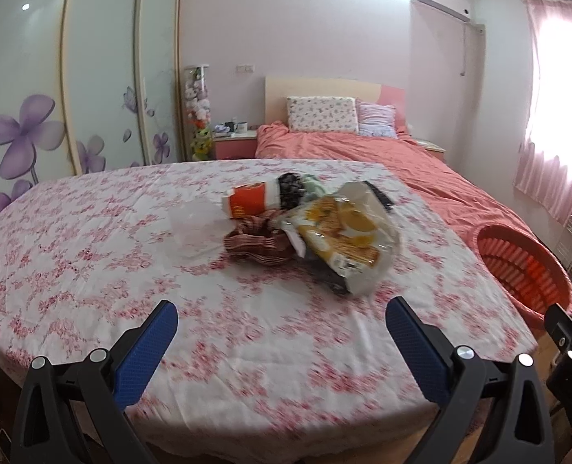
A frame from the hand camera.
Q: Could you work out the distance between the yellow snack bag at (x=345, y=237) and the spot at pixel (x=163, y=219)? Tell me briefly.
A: About 27.6 cm.
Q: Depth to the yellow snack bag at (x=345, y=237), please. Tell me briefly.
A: I'd say 26.5 cm.
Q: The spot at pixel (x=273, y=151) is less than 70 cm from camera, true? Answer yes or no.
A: no
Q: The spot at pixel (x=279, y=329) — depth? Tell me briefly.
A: 21.1 cm, roughly.
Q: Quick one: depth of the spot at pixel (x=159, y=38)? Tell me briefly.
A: Maybe 146.5 cm.
